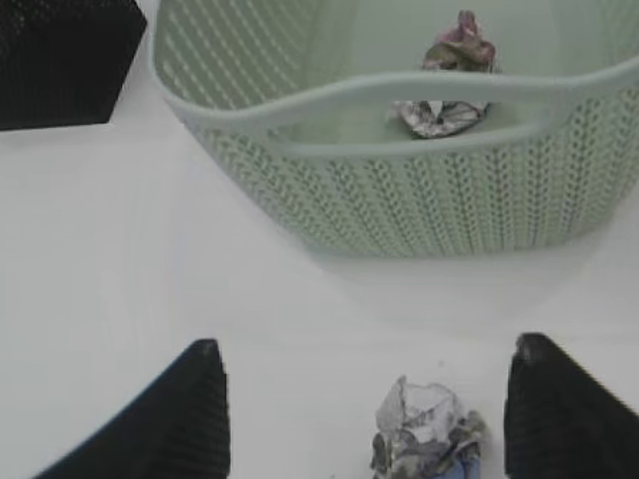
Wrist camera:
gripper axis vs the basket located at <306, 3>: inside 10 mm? No
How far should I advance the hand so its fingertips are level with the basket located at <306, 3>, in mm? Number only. 232
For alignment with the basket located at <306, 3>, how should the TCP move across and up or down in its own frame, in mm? 21 to the left, then 27 up
